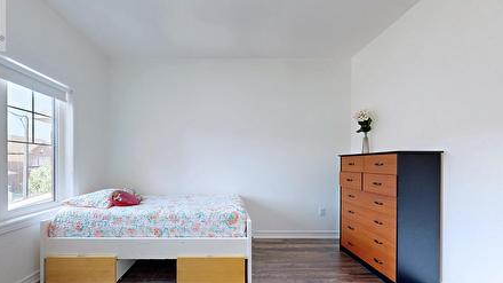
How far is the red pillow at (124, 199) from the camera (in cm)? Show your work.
Edges: (111, 199), (141, 199)
Physical size ≈ 31.7 cm
Size in pixels = 141 - 111 = 30 px
Focal length ≈ 260 px
Depth = focal length * physical size / size in pixels = 260 * 31.7 / 30 = 274.7 cm
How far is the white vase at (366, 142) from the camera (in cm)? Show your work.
Edges: (365, 132), (365, 153)
Physical size ≈ 25.8 cm
Size in pixels = 153 - 132 = 21 px
Depth = focal length * physical size / size in pixels = 260 * 25.8 / 21 = 319.4 cm
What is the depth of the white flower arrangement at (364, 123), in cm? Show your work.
Edges: (363, 109), (363, 133)
Physical size ≈ 28.8 cm
Size in pixels = 133 - 109 = 24 px
Depth = focal length * physical size / size in pixels = 260 * 28.8 / 24 = 312.0 cm
